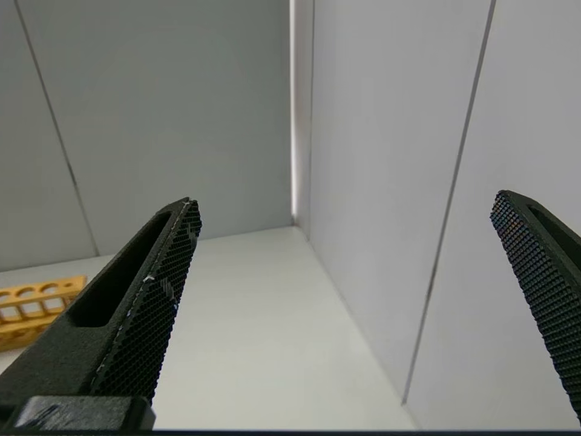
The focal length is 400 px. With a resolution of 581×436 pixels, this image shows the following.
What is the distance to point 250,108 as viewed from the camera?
0.73m

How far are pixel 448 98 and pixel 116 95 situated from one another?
0.55 meters

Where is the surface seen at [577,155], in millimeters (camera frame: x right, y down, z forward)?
(170, -37, 221)

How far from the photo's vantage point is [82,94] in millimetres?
650

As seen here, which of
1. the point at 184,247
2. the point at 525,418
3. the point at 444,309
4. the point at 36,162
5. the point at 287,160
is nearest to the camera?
the point at 184,247

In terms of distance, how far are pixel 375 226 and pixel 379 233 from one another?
0.01 m

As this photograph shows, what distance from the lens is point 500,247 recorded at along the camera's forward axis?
0.29 m

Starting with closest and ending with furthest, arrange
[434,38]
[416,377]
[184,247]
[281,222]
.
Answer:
1. [184,247]
2. [434,38]
3. [416,377]
4. [281,222]

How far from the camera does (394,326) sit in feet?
1.60

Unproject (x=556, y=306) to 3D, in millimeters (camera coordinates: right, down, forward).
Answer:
(62, 20, 87)

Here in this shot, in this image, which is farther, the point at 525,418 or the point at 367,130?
the point at 367,130

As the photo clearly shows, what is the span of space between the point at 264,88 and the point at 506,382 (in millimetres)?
597

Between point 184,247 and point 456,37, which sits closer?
point 184,247

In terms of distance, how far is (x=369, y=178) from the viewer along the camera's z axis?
0.50 meters

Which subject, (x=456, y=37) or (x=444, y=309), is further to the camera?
(x=444, y=309)

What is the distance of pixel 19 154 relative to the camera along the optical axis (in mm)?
671

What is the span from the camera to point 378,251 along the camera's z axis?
0.50 m

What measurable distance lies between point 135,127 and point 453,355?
1.992 ft

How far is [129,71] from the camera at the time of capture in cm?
65.1

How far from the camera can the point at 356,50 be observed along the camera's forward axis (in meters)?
0.47

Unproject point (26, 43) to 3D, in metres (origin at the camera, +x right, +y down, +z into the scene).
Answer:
(-0.384, -0.253, 0.600)

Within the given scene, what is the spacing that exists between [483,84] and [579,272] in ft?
0.80

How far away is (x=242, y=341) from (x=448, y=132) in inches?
16.86
